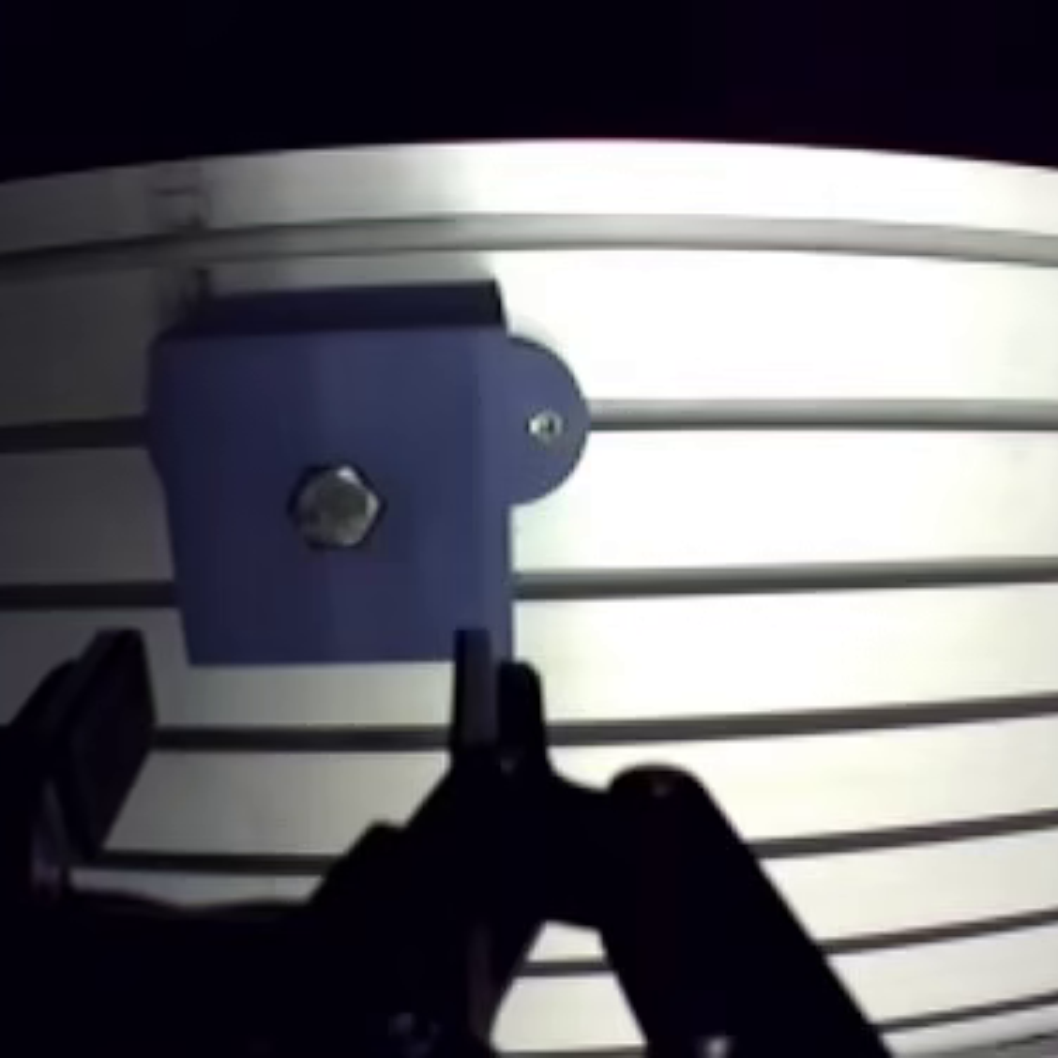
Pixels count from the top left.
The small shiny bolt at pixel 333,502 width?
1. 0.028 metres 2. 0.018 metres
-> 2
